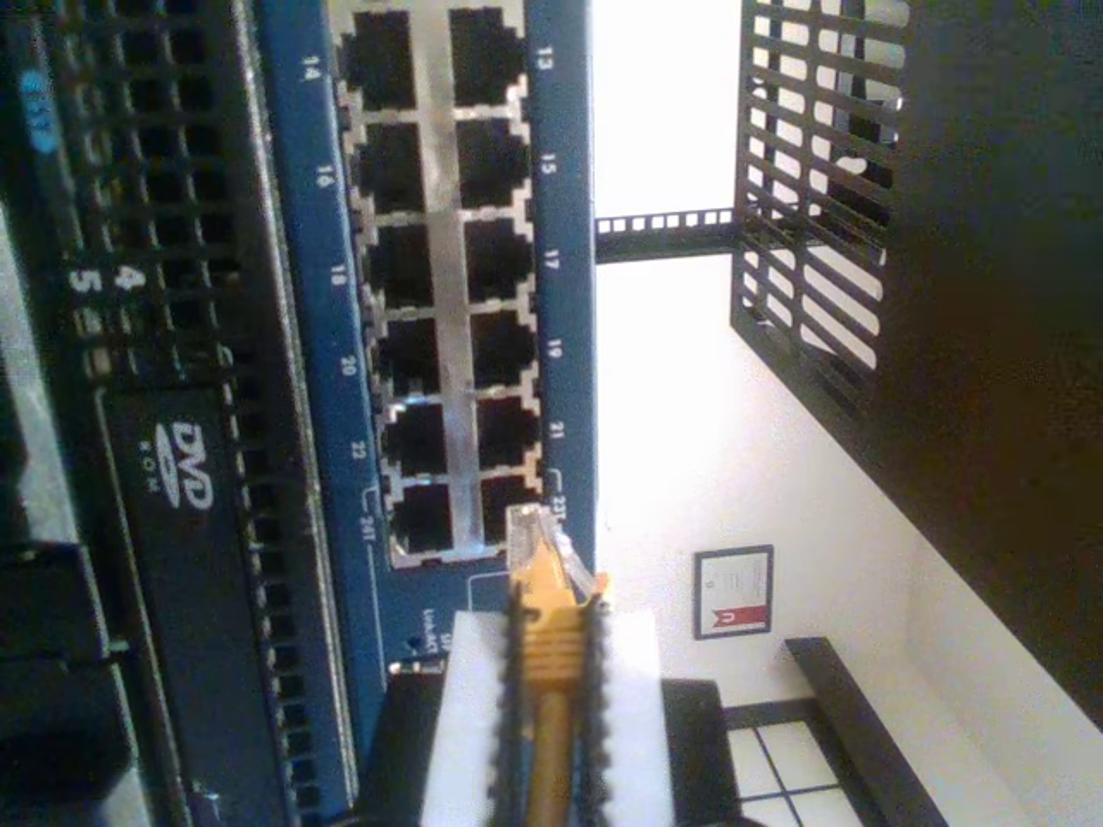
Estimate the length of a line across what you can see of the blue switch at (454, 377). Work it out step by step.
Real span: about 4.3 cm
Edge pixels: (310, 382), (594, 374)
Apparent span = sqrt((594 - 310)^2 + (382 - 374)^2) = 284 px
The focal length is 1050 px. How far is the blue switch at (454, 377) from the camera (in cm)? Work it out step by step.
Depth = focal length * real span / apparent span = 1050 * 4.3 / 284 = 15.9 cm
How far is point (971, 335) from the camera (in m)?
0.341
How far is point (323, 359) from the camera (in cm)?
15.6
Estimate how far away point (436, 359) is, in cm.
16.1
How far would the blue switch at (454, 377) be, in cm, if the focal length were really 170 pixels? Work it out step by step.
Depth = focal length * real span / apparent span = 170 * 4.3 / 284 = 2.6 cm
